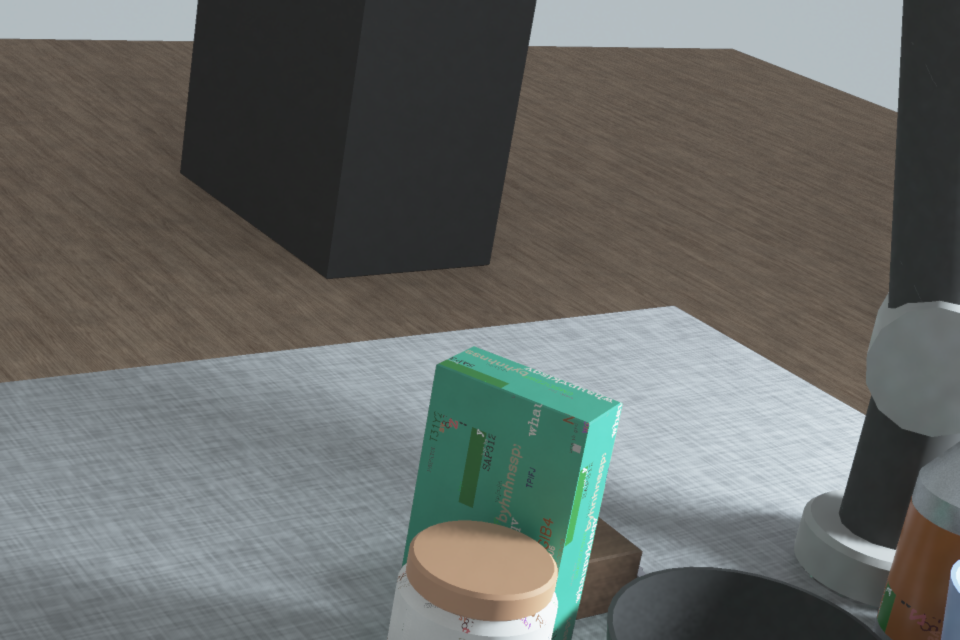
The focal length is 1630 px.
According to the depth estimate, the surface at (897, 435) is one hundred three centimetres from the camera.
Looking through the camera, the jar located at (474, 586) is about seventy-eight centimetres away.
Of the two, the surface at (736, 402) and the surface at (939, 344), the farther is the surface at (736, 402).
